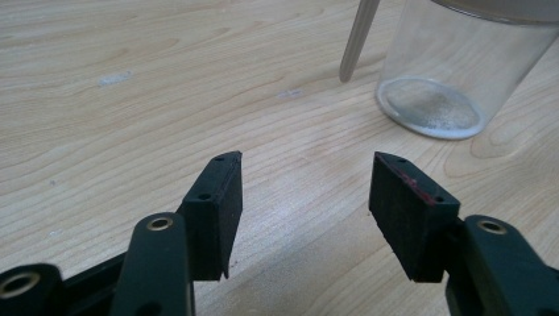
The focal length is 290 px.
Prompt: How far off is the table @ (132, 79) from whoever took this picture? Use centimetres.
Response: About 20.6 cm.

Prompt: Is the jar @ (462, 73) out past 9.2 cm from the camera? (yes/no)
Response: Yes

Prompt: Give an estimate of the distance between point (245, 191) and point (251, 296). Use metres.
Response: About 0.052 m apart.

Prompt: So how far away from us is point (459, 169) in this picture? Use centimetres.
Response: 17.0 cm from the camera.

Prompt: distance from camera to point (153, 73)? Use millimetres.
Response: Estimated at 213 mm.

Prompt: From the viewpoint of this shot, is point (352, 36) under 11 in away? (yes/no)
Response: Yes

